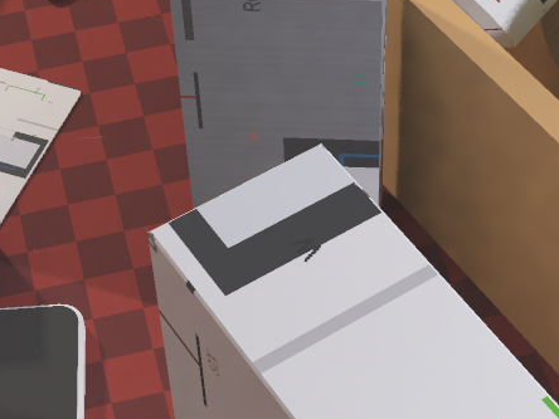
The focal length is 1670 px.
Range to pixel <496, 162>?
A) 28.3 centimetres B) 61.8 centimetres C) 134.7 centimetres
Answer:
B) 61.8 centimetres
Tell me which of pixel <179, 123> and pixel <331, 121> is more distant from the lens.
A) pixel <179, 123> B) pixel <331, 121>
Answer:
A) pixel <179, 123>
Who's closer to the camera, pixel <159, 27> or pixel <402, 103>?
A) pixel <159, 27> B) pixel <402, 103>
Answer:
B) pixel <402, 103>
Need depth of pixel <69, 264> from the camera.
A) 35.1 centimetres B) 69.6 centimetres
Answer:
B) 69.6 centimetres
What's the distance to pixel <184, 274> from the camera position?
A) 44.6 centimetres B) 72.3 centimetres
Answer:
A) 44.6 centimetres
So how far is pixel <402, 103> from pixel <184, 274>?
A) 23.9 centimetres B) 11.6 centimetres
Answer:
A) 23.9 centimetres
